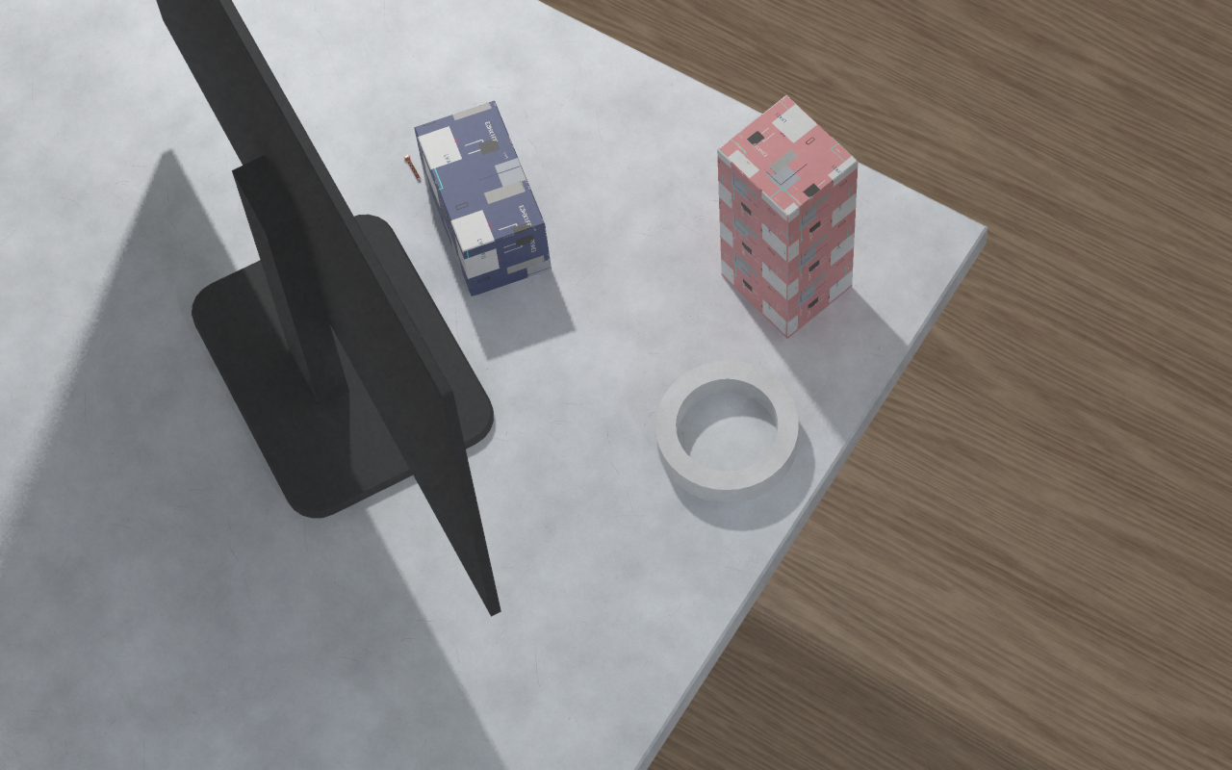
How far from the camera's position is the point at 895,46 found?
3256 millimetres

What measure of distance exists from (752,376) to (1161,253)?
1.01 metres

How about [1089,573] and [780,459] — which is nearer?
[780,459]

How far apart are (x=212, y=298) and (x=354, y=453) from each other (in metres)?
0.18

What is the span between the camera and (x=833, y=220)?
85.84 inches

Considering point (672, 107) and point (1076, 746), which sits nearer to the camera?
point (672, 107)

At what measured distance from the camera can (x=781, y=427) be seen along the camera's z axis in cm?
222.7

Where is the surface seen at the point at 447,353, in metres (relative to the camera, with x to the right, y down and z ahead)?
(-0.128, -0.024, 2.283)

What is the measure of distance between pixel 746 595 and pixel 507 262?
0.32 metres

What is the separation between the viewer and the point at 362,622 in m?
2.20

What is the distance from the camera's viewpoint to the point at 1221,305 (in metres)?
3.10

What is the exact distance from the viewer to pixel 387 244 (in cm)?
232.8

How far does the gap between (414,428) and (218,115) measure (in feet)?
1.28

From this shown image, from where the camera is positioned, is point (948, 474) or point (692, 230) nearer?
point (692, 230)

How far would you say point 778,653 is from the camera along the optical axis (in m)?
2.95

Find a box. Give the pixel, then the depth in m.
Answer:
[786, 216], 2.117 m

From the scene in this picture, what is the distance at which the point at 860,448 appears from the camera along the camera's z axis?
3.05 m

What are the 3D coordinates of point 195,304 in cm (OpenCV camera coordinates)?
(-32.4, -6.2, 231.3)
